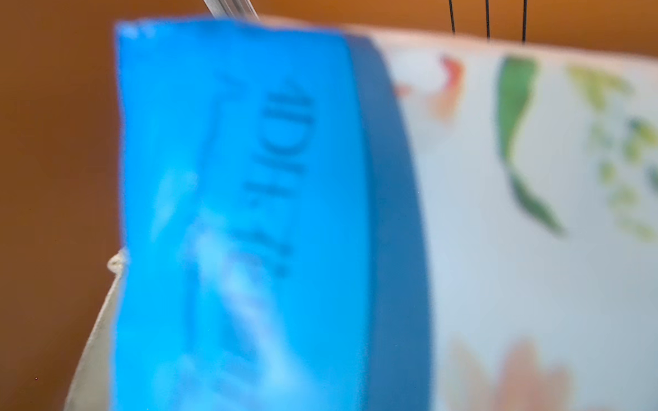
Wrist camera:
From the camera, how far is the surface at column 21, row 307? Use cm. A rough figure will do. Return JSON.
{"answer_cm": 51}
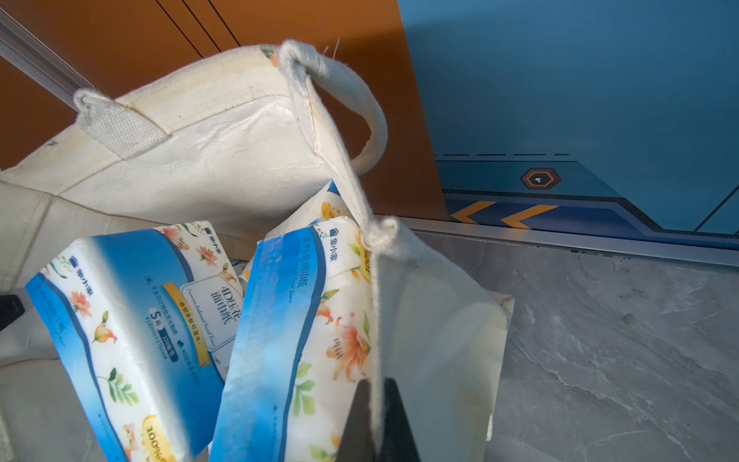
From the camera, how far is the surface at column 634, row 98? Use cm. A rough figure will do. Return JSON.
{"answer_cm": 26}
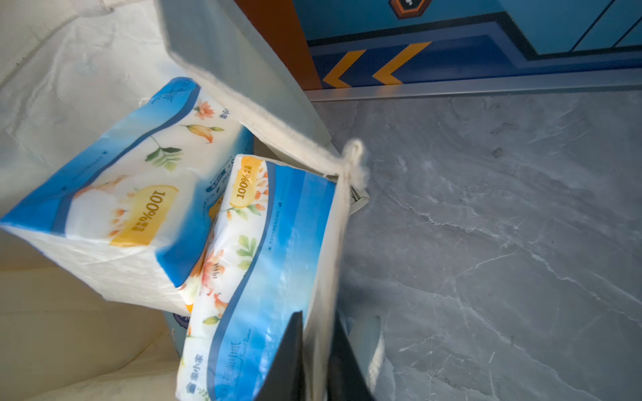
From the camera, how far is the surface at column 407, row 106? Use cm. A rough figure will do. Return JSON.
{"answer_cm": 33}
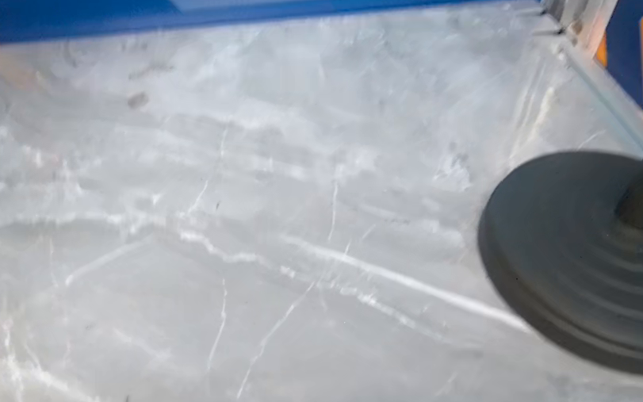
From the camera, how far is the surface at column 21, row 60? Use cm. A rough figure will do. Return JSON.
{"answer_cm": 37}
